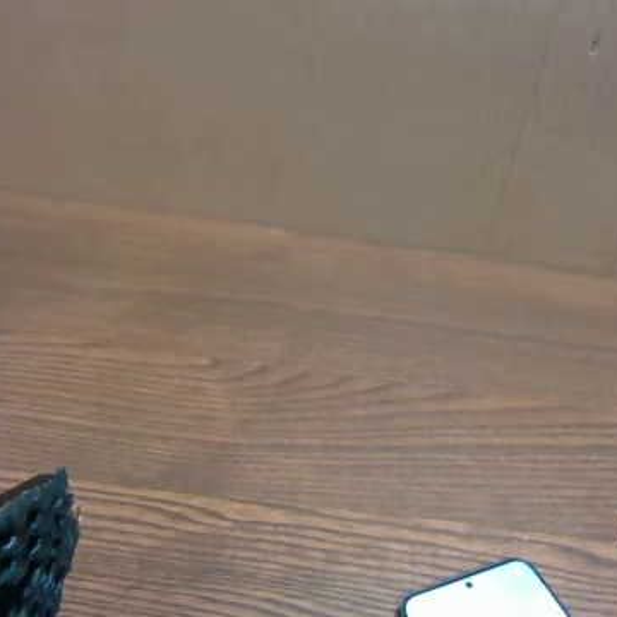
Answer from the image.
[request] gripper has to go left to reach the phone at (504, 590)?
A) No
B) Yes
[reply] A)
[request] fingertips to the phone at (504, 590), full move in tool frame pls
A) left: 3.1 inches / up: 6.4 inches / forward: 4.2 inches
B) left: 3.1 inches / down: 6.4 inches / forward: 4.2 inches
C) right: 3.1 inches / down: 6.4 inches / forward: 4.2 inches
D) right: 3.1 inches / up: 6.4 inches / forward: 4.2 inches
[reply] C)
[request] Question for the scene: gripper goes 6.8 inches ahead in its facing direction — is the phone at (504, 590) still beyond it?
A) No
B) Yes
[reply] A)
